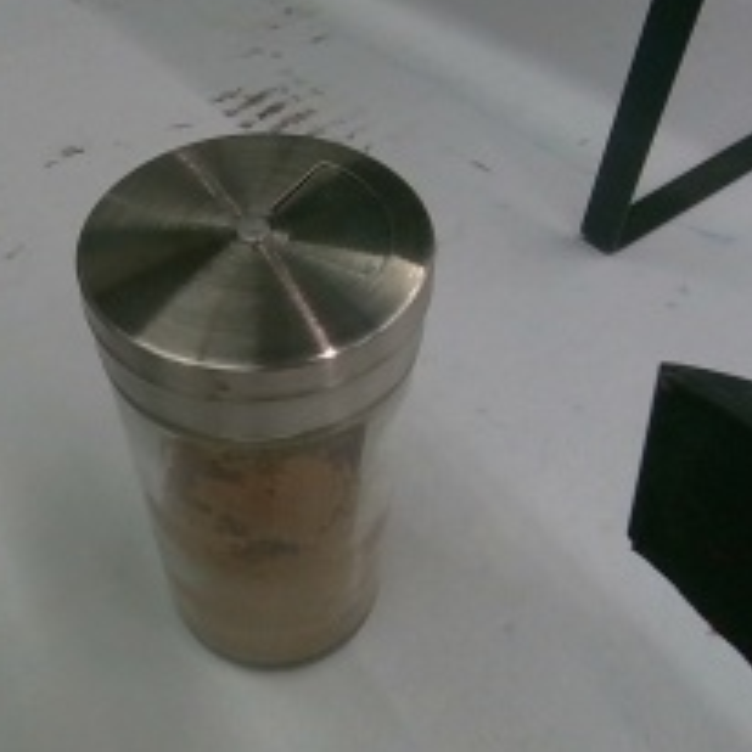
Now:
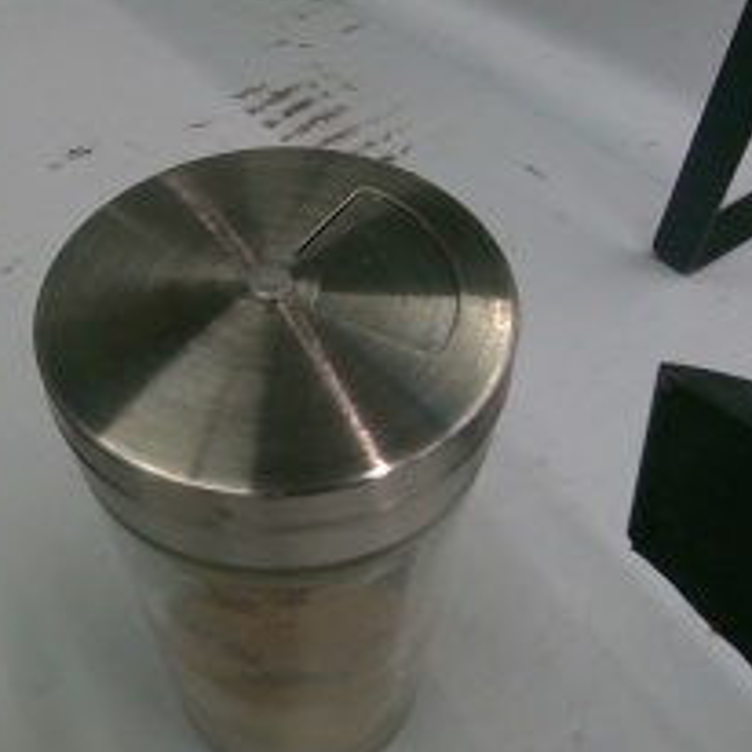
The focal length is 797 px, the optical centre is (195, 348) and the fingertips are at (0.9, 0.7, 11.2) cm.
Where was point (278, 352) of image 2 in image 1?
[259, 277]
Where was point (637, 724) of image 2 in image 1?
[556, 617]
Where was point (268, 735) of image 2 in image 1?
[253, 613]
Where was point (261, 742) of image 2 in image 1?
[246, 621]
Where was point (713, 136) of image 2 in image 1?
[627, 128]
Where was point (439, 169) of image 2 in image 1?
[398, 164]
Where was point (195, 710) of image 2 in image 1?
[188, 602]
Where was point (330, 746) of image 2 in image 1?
[304, 628]
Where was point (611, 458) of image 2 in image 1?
[542, 407]
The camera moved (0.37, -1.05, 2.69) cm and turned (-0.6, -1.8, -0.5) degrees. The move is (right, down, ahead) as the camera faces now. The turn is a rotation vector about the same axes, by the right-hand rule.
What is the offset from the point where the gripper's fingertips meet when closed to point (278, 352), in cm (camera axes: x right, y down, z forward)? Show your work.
In image 1: (259, 277)
Lens distortion: small
With the camera's turn undone = (259, 277) rotated by (0.6, 1.8, 0.5) degrees = (285, 269)
Disparity in y = 269 - 352 = -83 px
Pixels from centre = 269 - 348 = -79 px
Depth = (focal length * move down - pixels from centre * move ahead) / disparity = (797 * (-1.05) - (-79) * 2.69) / (-83) = (-836.85 - (-212.51)) / (-83) = -624.34 / (-83) = 7.5 cm
Right of the camera = (x - centre x) * depth / focal length = (278 - 195) * 7.5 / 797 = 0.8 cm
Down from the camera = (y - centre y) * depth / focal length = (352 - 348) * 7.5 / 797 = 0.0 cm
Offset = (right, down, depth) - fingertips = (0.8, 0.0, 7.5) - (0.9, 0.7, 11.2) = (-0.1, -0.7, -3.7) cm
Between the fingers? maybe
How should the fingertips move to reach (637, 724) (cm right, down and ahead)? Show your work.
In image 1: (556, 617)
Lens distortion: small
With the camera's turn undone = (556, 617) rotated by (0.6, 1.8, 0.5) degrees = (583, 615)
Disparity in y = 615 - 724 = -109 px
Pixels from centre = 615 - 348 = 267 px
Depth = (focal length * move down - pixels from centre * move ahead) / disparity = (797 * (-1.05) - 267 * 2.69) / (-109) = (-836.85 - 718.23) / (-109) = -1555.08 / (-109) = 14.3 cm
Right of the camera = (x - centre x) * depth / focal length = (637 - 195) * 14.3 / 797 = 7.9 cm
Down from the camera = (y - centre y) * depth / focal length = (724 - 348) * 14.3 / 797 = 6.7 cm
Offset = (right, down, depth) - fingertips = (7.9, 6.7, 14.3) - (0.9, 0.7, 11.2) = (7.0, 6.0, 3.1) cm
Between the fingers? no
